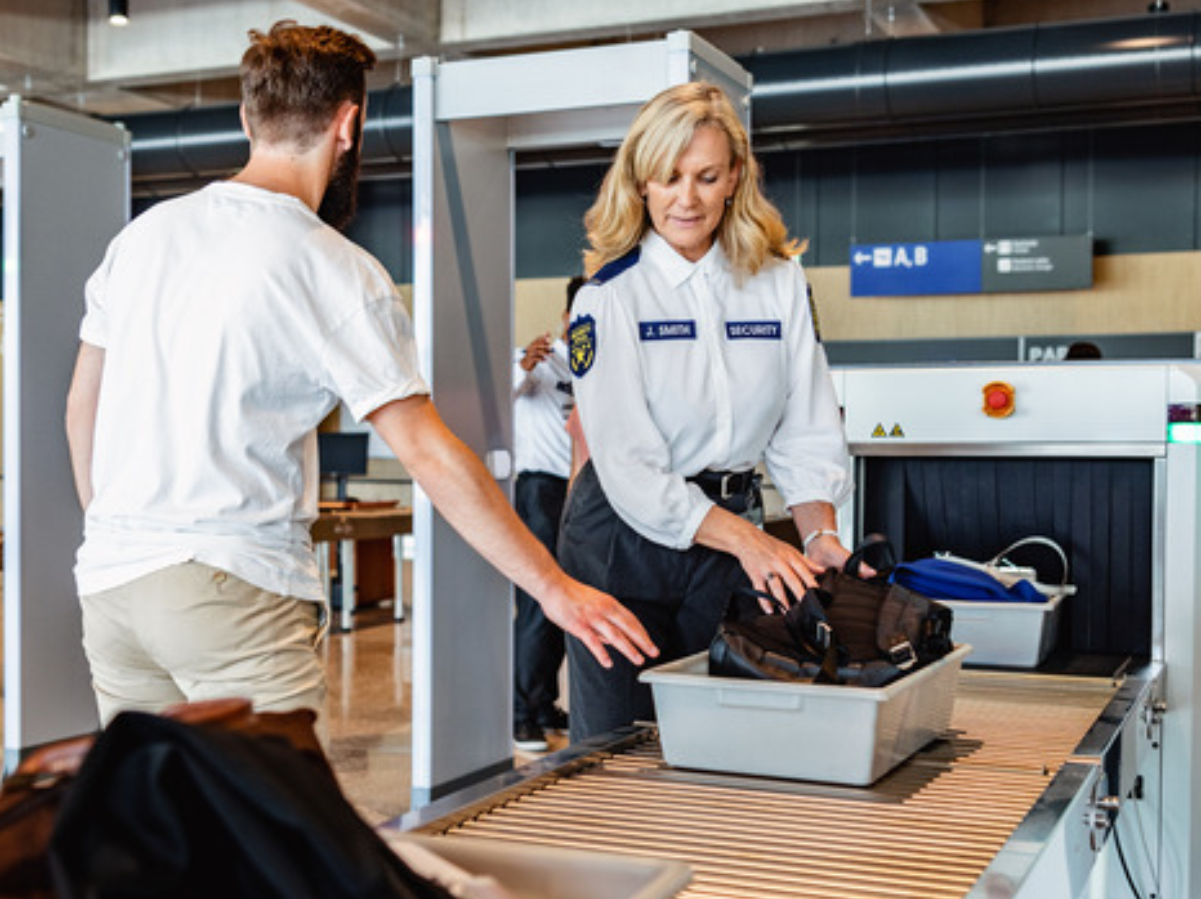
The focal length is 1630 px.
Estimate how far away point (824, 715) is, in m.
1.740
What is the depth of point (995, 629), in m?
2.846
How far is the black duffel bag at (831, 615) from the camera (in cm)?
186.5
